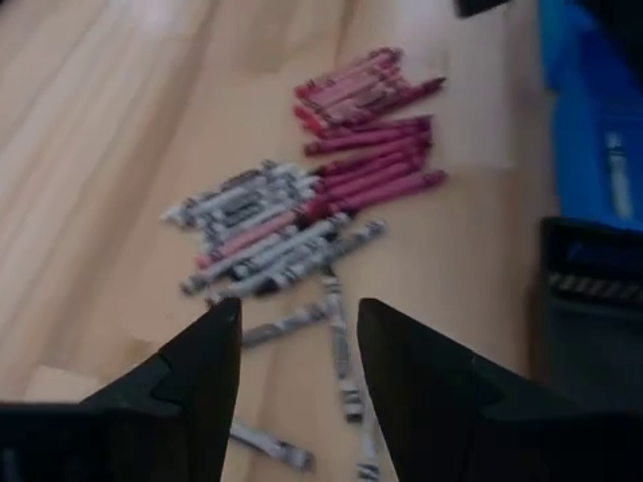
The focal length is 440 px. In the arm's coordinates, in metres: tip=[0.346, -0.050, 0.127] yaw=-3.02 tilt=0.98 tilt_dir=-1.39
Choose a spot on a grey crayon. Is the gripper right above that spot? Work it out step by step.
Grey crayon: pixel (259, 441)
Going straight down, the gripper lands at: (307, 437)
Gap right in the picture ≈ -0.024 m
Gap up in the picture ≈ -0.001 m
Picture right, in the arm's axes = (cos(yaw), sin(yaw)) = (cos(-3.02), sin(-3.02)) = (-0.993, -0.121)
Picture up, in the arm's axes = (-sin(yaw), cos(yaw)) = (0.121, -0.993)
Move = gap right * picture right + gap up * picture up = -0.024 * (-0.993, -0.121) + (-0.001) * (0.121, -0.993) = (0.024, 0.004) m
New position = tip + move = (0.346, -0.050) + (0.024, 0.004) = (0.370, -0.046) m
Distance to move = sqrt(0.024^2 + 0.004^2) = 0.024 m
Lined up (within 0.02 m)? 0.024 >= 0.02, so no
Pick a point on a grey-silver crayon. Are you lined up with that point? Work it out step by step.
Grey-silver crayon: pixel (251, 267)
Going straight down, the gripper lands at: (307, 437)
Gap right in the picture ≈ -0.029 m
Gap up in the picture ≈ 0.094 m
Picture right, in the arm's axes = (cos(yaw), sin(yaw)) = (cos(-3.02), sin(-3.02)) = (-0.993, -0.121)
Picture up, in the arm's axes = (-sin(yaw), cos(yaw)) = (0.121, -0.993)
Move = gap right * picture right + gap up * picture up = -0.029 * (-0.993, -0.121) + 0.094 * (0.121, -0.993) = (0.040, -0.090) m
New position = tip + move = (0.346, -0.050) + (0.040, -0.090) = (0.386, -0.140) m
Distance to move = sqrt(0.040^2 + (-0.090)^2) = 0.098 m
Lined up (within 0.02 m)? 0.098 >= 0.02, so no
